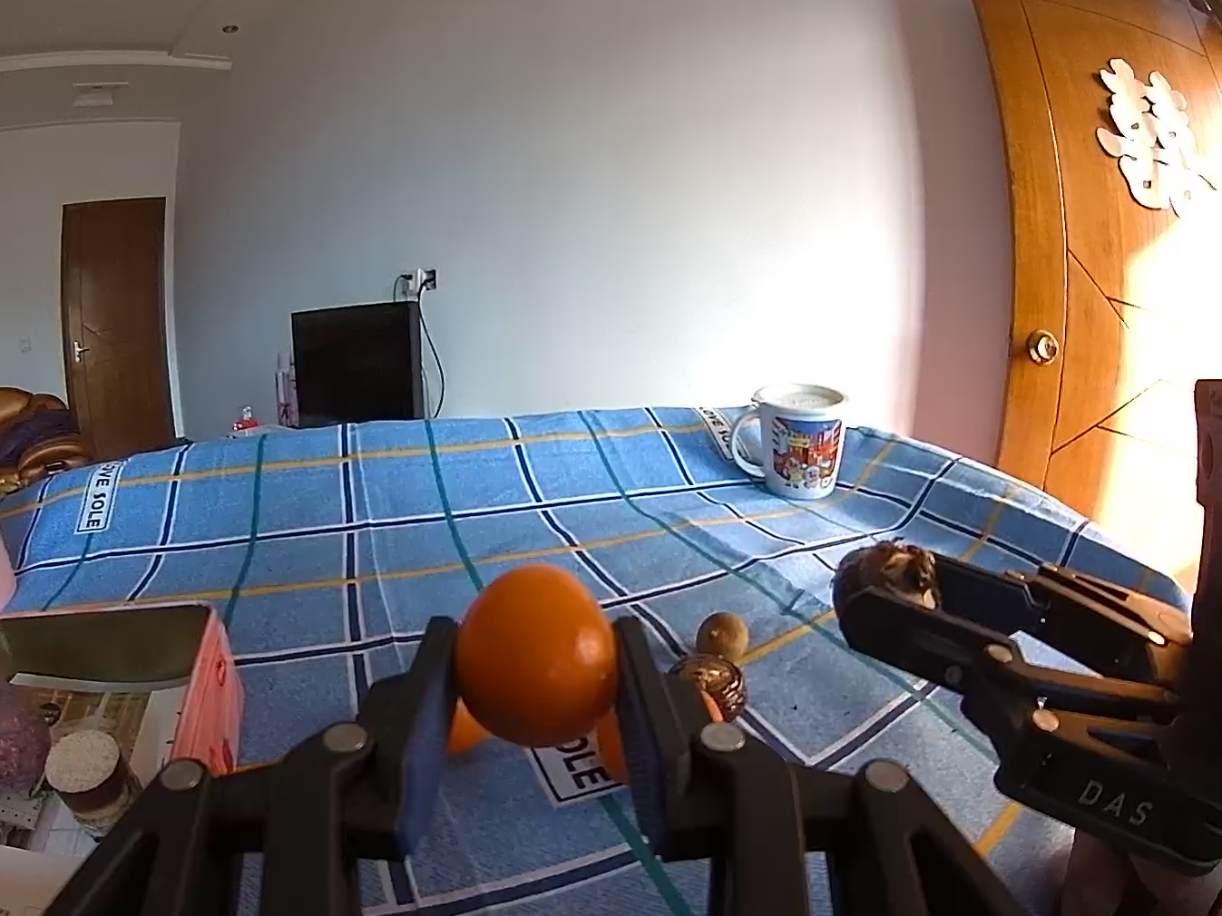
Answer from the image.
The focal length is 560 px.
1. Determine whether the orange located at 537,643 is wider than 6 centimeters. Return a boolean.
False
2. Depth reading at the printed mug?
Somewhere near 45.9 centimeters.
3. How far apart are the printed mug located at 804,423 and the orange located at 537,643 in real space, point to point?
Just about 44.3 centimeters.
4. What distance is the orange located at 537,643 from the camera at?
10.0 centimeters from the camera.
